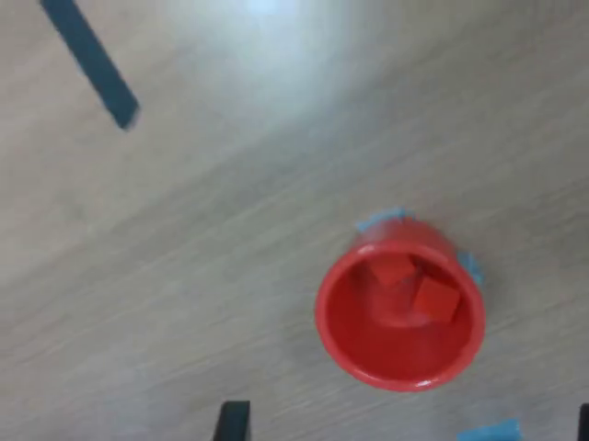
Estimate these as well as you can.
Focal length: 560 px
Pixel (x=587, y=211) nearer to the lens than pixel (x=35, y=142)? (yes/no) yes
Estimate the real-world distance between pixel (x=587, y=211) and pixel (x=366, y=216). approx. 13.7 cm
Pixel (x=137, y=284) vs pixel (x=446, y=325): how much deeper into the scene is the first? approx. 7.4 cm
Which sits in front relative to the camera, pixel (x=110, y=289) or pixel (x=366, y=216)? pixel (x=366, y=216)
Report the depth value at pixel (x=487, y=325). approx. 39.3 cm
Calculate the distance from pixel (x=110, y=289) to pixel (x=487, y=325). approx. 28.5 cm
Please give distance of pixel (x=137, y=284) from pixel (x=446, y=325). approx. 23.4 cm
